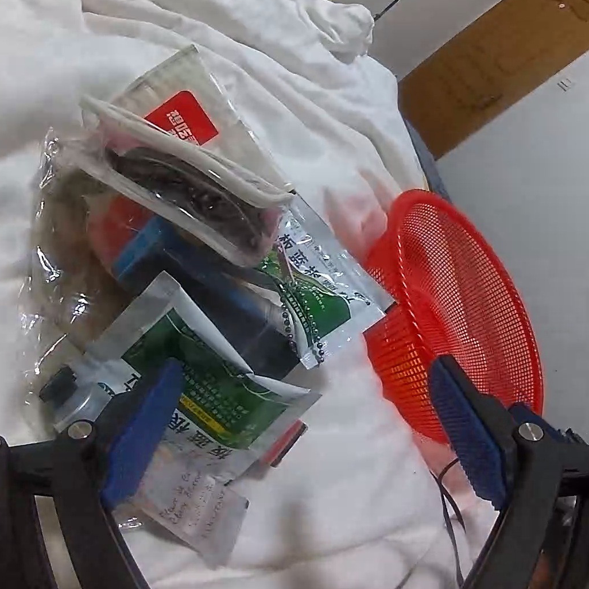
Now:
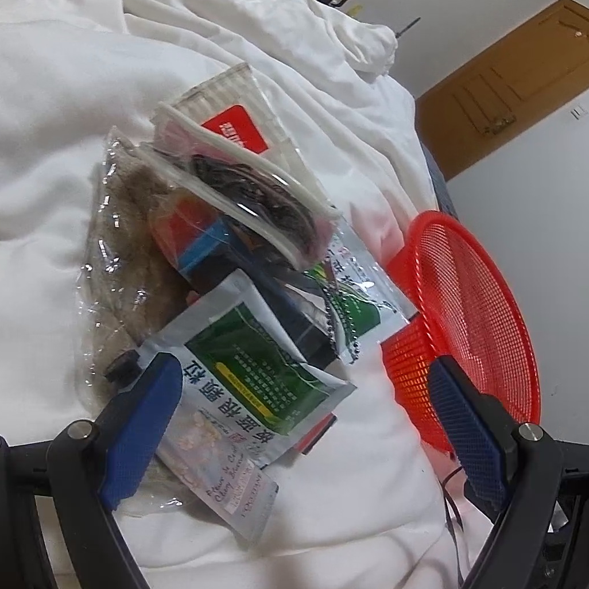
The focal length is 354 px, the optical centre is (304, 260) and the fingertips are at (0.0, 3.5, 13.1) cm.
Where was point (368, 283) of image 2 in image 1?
[336, 274]
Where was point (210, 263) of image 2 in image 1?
[143, 266]
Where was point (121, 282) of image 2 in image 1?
[60, 292]
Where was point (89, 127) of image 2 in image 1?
[31, 131]
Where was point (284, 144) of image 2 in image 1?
[234, 128]
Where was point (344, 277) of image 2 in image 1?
[308, 269]
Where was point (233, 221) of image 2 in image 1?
[163, 218]
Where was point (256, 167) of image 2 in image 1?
[179, 154]
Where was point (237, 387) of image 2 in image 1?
[183, 401]
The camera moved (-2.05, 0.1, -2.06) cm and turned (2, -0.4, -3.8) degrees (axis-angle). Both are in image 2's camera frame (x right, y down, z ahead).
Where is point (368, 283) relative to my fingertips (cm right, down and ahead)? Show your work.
Match in image 1: (336, 274)
Lens distortion: small
Corrected for the turn = (336, 274) rotated by (-2, 0.4, 3.8) degrees = (337, 289)
Disparity in x = 337 - 368 = -31 px
Pixels from centre = 337 - 304 = 33 px
Depth = (focal length · move right - pixels from centre · move ahead) / disparity = (354 · (-2.05) - 33 · (-2.06)) / (-31) = (-725.7 - (-67.98)) / (-31) = -657.72 / (-31) = 21.2 cm
Right of the camera = (x - centre x) · depth / focal length = (368 - 304) · 21.2 / 354 = 3.8 cm
Down from the camera = (y - centre y) · depth / focal length = (283 - 260) · 21.2 / 354 = 1.4 cm
From the fingertips = (right, down, depth) - fingertips = (3.8, 1.4, 21.2) - (0.0, 3.5, 13.1) = (3.8, -2.1, 8.1) cm
Is that point where the fingertips would close? no
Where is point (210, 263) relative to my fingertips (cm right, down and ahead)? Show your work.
Match in image 1: (143, 266)
Lens distortion: too large to triangulate
Depth by eye ≈ 14.9 cm
Right of the camera = (x - centre x) · depth / focal length = (210 - 304) · 14.9 / 354 = -4.0 cm
Down from the camera = (y - centre y) · depth / focal length = (263 - 260) · 14.9 / 354 = 0.1 cm
From the fingertips = (right, down, depth) - fingertips = (-4.0, 0.1, 14.9) - (0.0, 3.5, 13.1) = (-4.0, -3.4, 1.8) cm
Is that point where the fingertips would close? no
